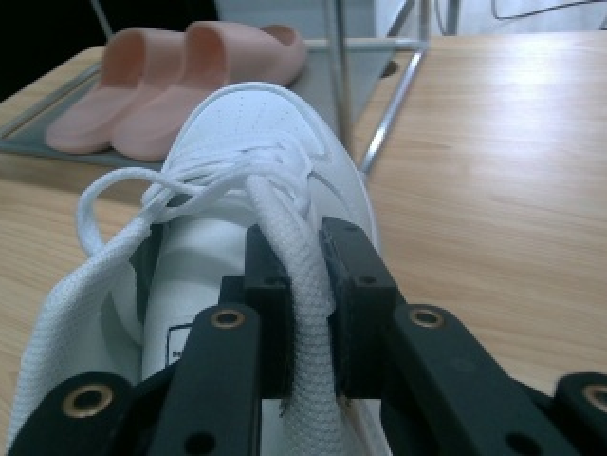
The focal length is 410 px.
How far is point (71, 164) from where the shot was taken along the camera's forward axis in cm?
42.1

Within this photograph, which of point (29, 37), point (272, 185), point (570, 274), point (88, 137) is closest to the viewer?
point (272, 185)

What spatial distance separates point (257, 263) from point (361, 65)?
42.6 cm

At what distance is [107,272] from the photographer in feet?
0.30

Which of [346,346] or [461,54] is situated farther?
[461,54]

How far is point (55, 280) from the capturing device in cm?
30.2

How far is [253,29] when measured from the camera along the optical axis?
43.2 cm

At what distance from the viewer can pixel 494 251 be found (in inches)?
10.37

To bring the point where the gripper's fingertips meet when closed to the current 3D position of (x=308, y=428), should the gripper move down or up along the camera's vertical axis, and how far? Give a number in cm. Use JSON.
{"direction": "down", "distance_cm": 3.2}

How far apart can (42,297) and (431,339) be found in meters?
0.31

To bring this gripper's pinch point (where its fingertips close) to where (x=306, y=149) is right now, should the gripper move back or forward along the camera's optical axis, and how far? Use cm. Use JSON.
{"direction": "forward", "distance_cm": 5.3}

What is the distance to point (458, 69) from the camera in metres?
0.42

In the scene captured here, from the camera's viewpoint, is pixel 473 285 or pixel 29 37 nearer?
pixel 473 285

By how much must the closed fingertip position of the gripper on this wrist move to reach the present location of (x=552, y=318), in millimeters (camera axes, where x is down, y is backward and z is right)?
(41, -116, 132)

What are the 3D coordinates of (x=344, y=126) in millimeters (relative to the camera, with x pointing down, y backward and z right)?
(-64, -264, 25)

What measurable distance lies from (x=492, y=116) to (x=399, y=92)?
86mm

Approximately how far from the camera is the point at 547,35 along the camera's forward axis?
1.450 ft

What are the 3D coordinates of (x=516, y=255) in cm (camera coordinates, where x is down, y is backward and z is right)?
(1.7, -25.9, 12.7)

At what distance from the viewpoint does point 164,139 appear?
0.37 m

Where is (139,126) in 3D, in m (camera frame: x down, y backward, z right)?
(-0.098, -0.384, -0.158)

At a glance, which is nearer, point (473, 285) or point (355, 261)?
point (355, 261)

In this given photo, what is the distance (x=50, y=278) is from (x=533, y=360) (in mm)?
325

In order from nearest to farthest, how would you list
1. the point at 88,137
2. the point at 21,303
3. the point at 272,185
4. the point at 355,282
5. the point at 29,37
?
the point at 355,282
the point at 272,185
the point at 21,303
the point at 88,137
the point at 29,37

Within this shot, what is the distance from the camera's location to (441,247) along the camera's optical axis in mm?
271

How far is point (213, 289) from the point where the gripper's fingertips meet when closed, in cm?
3.0

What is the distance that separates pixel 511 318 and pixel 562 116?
0.661 feet
